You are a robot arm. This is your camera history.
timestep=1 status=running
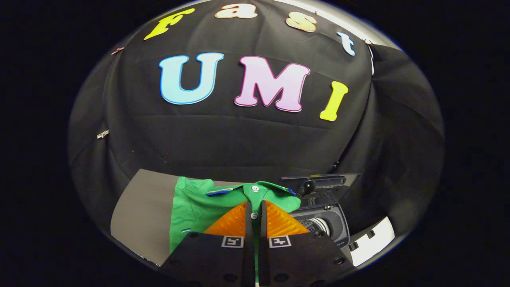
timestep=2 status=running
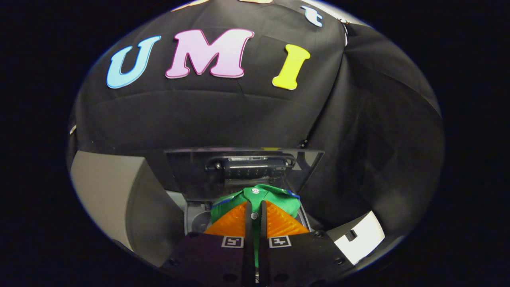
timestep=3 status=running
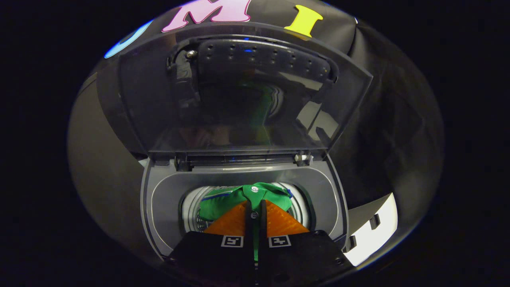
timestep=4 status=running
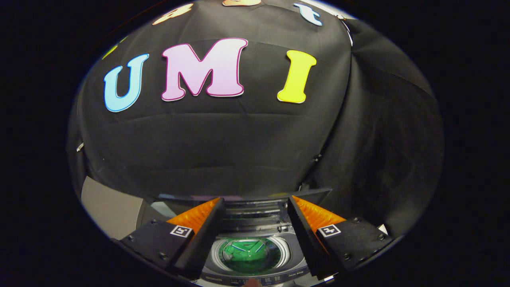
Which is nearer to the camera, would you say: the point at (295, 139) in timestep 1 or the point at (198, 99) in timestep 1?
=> The closer one is the point at (198, 99) in timestep 1.
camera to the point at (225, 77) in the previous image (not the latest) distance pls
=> Depth: 125 mm.
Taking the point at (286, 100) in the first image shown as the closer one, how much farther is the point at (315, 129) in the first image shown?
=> Around 127 mm deeper.
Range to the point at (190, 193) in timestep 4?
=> The point at (190, 193) in timestep 4 sits about 788 mm away.
